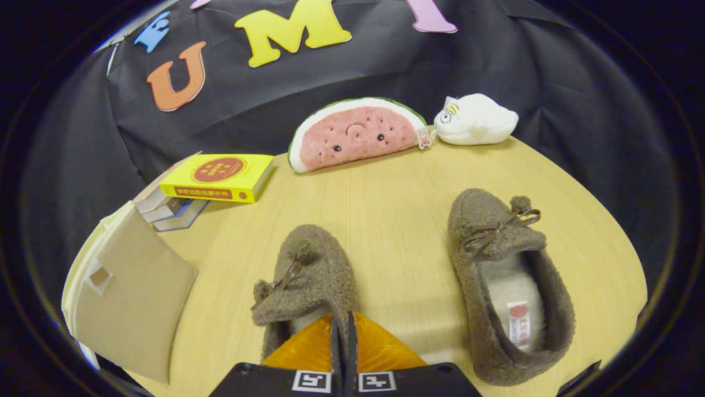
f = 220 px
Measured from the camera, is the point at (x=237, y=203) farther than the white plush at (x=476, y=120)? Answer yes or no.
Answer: yes
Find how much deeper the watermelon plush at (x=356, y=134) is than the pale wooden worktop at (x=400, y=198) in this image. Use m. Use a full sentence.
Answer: In this image, the watermelon plush at (x=356, y=134) is behind the pale wooden worktop at (x=400, y=198) by roughly 0.098 meters.
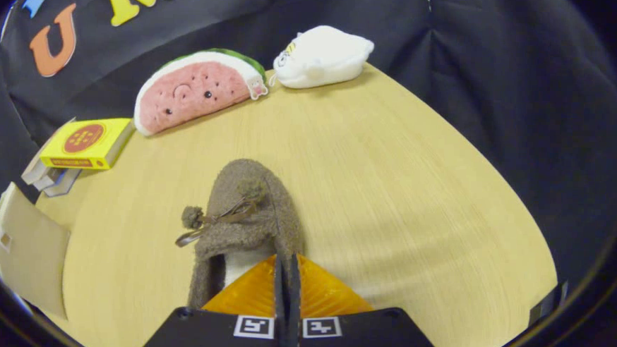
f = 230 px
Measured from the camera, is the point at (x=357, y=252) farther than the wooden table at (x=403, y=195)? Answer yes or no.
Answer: no
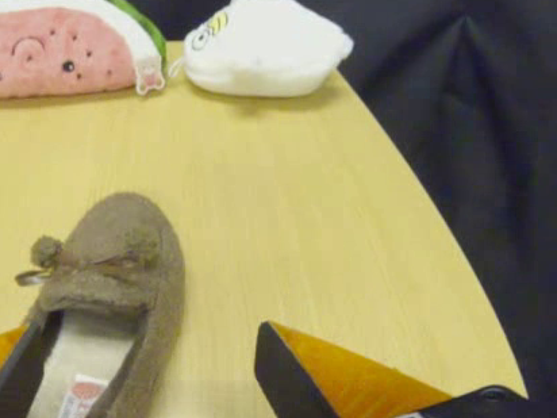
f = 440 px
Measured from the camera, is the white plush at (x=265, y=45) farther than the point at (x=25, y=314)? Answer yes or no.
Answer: yes
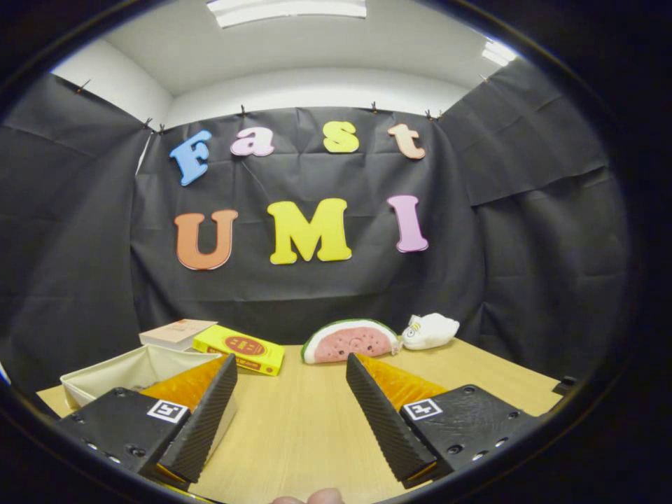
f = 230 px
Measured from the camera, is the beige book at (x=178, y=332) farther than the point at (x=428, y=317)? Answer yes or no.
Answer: no
